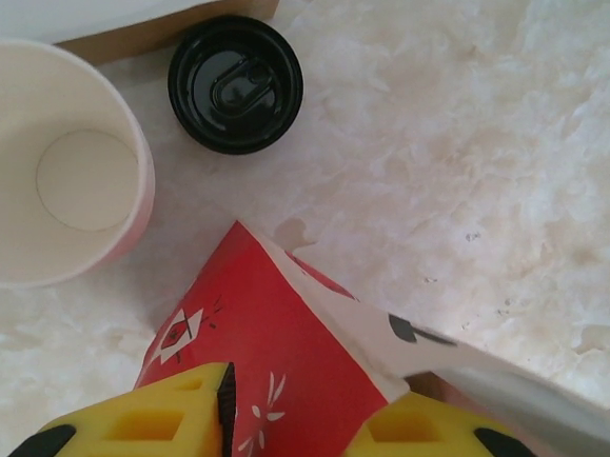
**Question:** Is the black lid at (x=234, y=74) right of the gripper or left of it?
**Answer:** left

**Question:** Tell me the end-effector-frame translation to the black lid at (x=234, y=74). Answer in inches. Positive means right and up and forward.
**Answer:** -1.1, 1.8, 9.5

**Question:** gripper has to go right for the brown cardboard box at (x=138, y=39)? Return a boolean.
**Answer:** false

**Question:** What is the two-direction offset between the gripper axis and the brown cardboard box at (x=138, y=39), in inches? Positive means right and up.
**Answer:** -3.5, 2.7

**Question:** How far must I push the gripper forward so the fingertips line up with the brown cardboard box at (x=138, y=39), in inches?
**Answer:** 8.8

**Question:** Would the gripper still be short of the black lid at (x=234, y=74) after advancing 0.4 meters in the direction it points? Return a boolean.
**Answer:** false

